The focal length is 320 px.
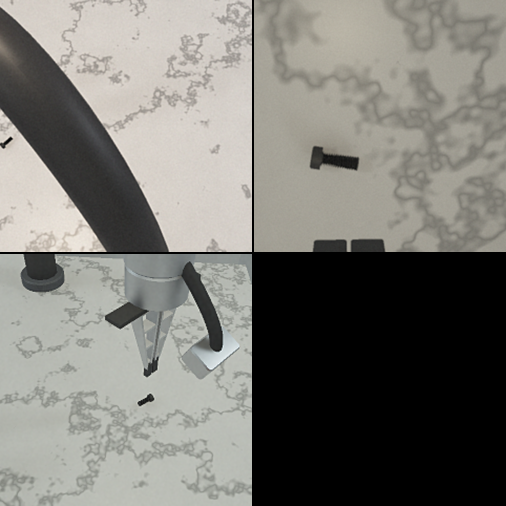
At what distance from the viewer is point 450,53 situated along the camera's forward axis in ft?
0.533

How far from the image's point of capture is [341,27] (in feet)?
0.498

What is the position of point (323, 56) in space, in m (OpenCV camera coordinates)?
(-0.028, -0.034, 0.156)

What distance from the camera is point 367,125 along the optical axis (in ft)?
0.562

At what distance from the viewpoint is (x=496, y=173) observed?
7.51 inches

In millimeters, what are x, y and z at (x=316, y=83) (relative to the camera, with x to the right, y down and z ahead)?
(-32, -22, 160)

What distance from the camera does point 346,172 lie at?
180 mm

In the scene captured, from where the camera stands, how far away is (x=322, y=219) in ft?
0.625

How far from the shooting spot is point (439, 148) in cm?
18.1

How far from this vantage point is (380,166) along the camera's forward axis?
0.594 ft

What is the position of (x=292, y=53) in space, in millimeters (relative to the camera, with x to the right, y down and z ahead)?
(-42, -35, 153)

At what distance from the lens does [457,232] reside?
0.204 metres
